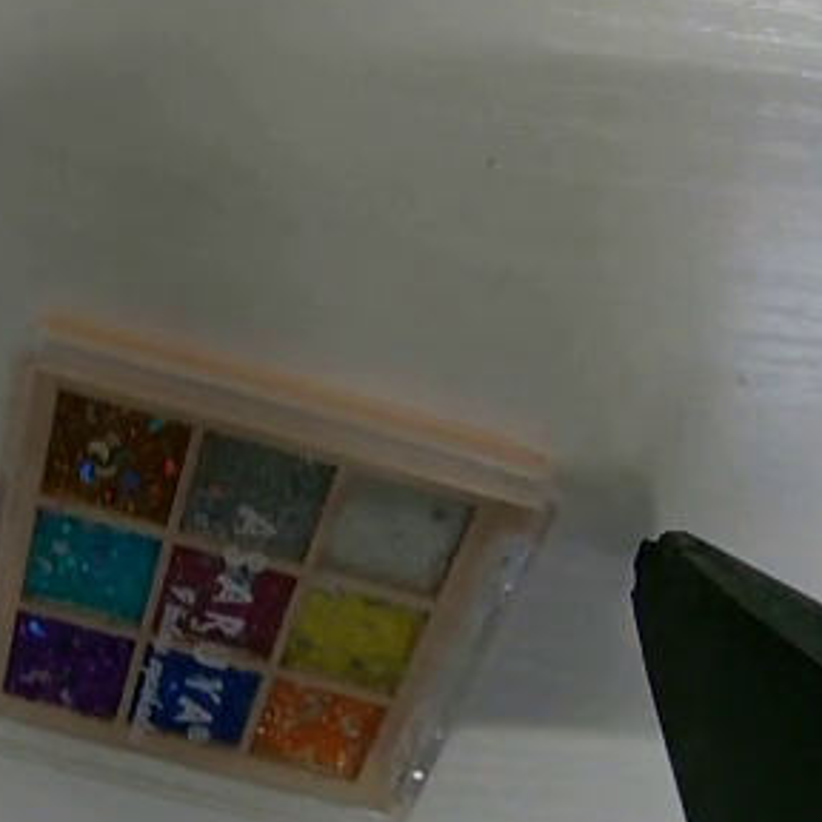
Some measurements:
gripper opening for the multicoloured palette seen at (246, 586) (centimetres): 7
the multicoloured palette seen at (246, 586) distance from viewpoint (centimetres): 16
